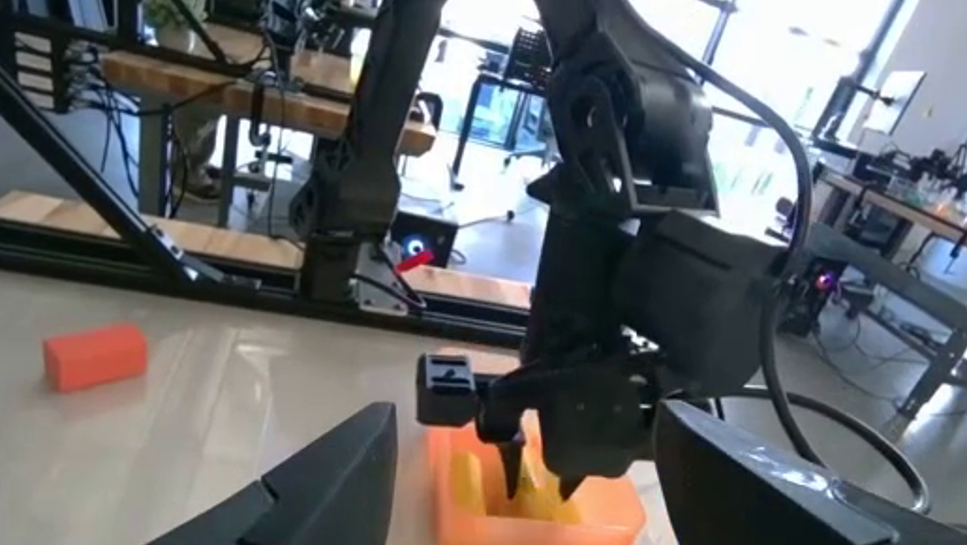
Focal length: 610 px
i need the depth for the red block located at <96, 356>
43.4 cm
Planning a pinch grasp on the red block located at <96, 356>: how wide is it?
3.9 cm
